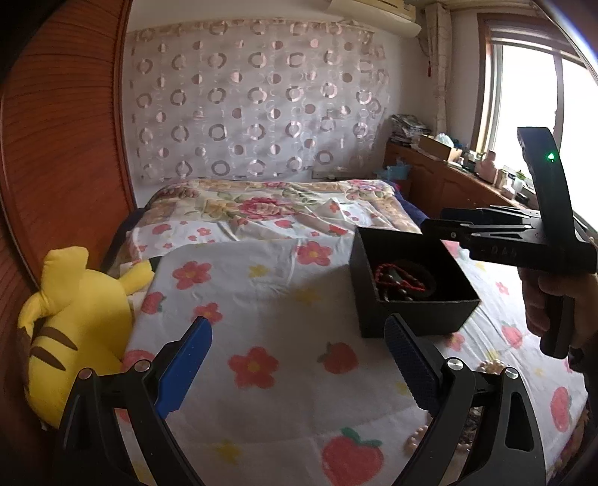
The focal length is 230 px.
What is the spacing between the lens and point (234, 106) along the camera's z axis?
4.995 feet

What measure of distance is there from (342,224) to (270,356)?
0.81m

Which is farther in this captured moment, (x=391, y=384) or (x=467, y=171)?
(x=467, y=171)

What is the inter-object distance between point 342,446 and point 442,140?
6.529ft

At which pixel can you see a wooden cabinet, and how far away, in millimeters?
(460,187), 1277 millimeters

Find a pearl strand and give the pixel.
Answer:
[419,436]

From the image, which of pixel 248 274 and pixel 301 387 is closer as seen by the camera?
pixel 301 387

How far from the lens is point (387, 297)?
250 mm

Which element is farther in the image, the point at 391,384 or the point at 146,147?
the point at 146,147

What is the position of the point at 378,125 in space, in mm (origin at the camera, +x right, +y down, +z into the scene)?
(758, -1224, 1849)

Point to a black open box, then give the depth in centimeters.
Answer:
(413, 310), 18.8 centimeters

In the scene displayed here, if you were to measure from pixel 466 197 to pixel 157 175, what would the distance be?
2.46 m

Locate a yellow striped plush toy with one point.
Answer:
[71,325]

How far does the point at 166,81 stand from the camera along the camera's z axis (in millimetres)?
1213

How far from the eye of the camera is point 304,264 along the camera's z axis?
0.31 metres

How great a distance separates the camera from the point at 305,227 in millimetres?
910

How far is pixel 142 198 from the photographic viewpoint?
1727 mm

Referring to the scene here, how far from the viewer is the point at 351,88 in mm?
1592

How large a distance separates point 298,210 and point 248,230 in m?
0.28

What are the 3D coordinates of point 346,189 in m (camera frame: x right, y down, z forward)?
(0.277, -0.375, 1.277)

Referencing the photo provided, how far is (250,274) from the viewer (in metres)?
0.29
